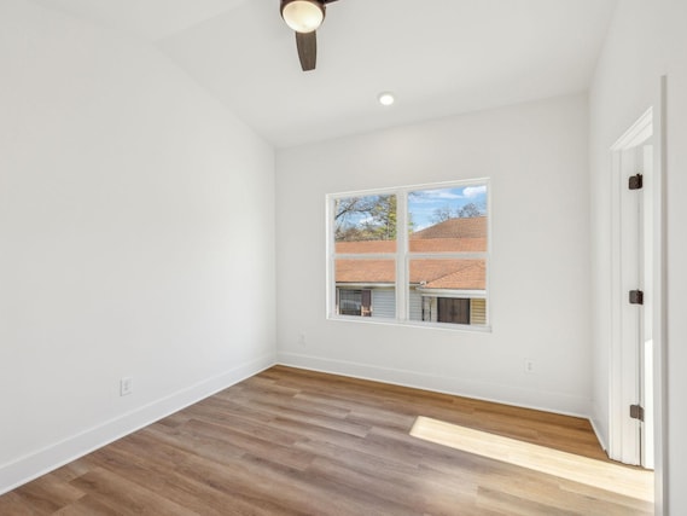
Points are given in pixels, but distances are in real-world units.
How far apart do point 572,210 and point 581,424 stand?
1650 mm

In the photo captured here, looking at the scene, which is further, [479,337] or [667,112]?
[479,337]

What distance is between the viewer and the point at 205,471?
6.95 feet

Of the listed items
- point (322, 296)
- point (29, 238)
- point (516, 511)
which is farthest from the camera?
point (322, 296)

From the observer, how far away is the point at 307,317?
3986 millimetres

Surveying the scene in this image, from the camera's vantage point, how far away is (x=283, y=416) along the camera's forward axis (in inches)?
112

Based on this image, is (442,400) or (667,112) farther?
(442,400)

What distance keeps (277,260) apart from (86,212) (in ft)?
6.81

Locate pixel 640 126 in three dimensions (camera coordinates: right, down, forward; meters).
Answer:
(1.46, -0.65, 1.70)

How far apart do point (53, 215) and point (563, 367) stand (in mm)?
3872

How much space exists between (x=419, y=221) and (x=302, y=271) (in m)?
1.44

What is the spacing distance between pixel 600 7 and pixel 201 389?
13.5 feet

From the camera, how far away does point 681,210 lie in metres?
1.25

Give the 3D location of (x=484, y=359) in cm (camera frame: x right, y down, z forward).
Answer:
(127, 91, 310)

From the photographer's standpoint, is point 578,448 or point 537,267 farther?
point 537,267

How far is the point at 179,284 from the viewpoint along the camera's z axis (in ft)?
9.97

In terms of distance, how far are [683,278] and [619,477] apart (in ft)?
4.80

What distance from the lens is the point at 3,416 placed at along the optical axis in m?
1.99

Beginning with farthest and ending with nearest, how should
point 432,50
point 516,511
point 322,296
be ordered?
point 322,296, point 432,50, point 516,511

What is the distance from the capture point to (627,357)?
2087mm

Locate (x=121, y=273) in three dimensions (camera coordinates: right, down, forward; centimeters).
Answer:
(-166, 12, 259)

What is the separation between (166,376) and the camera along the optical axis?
2.92 meters

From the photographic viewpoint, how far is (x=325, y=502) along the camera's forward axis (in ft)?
6.07
